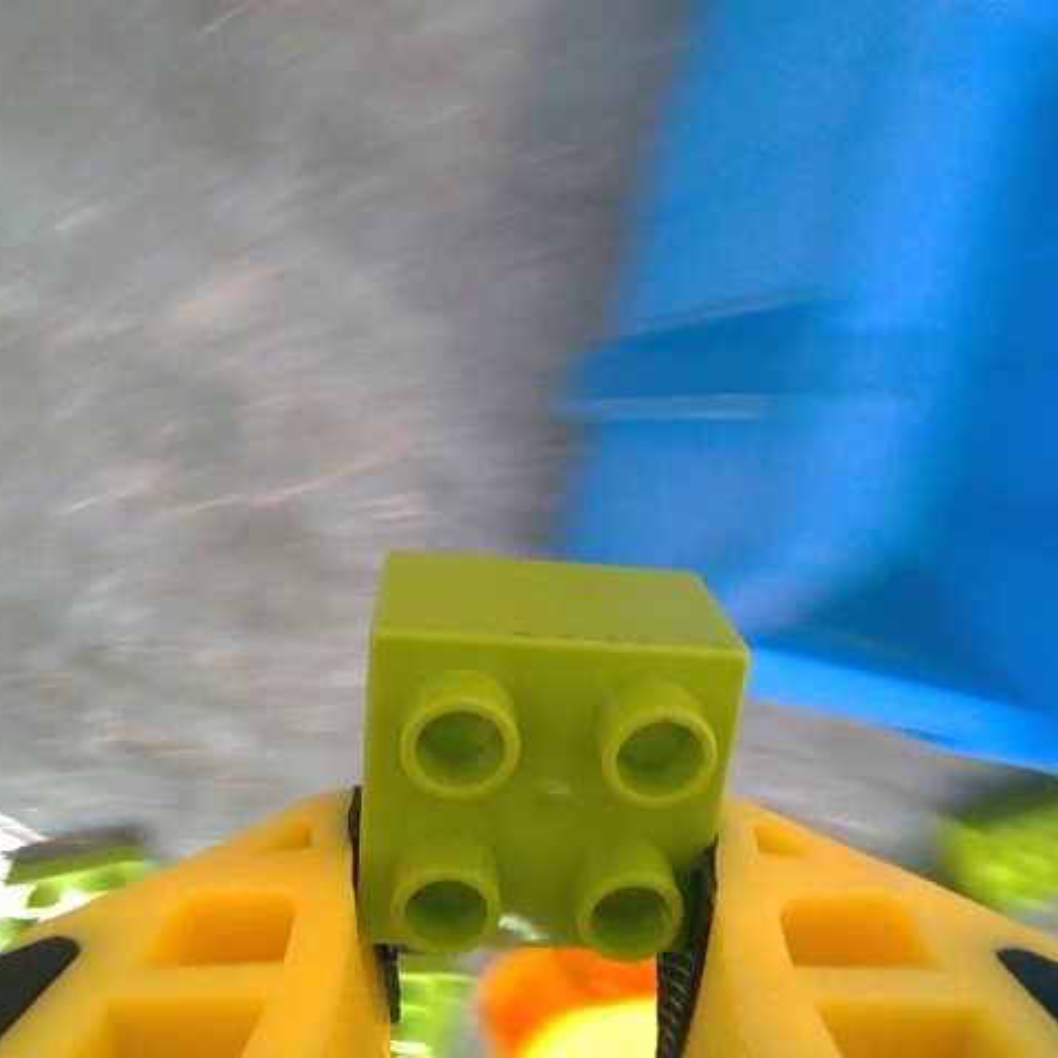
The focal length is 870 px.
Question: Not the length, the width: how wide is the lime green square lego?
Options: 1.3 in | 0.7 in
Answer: 1.3 in

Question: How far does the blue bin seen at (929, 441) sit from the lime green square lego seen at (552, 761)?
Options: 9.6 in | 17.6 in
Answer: 9.6 in

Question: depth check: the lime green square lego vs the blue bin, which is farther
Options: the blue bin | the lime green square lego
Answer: the blue bin

